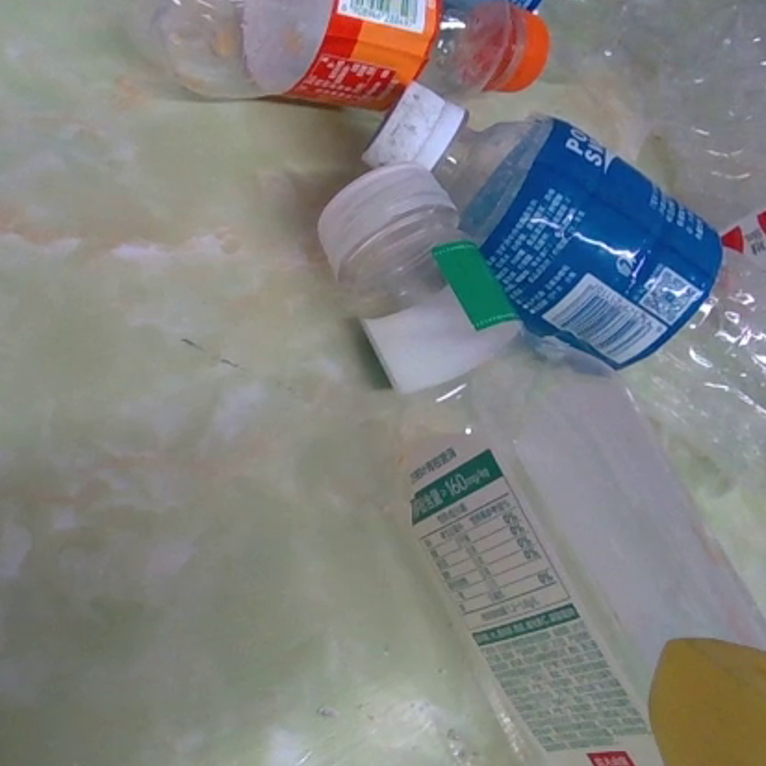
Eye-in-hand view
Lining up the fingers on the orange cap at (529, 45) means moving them 87 millimeters to the right and 57 millimeters up.
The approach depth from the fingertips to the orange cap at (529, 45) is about 233 millimeters.
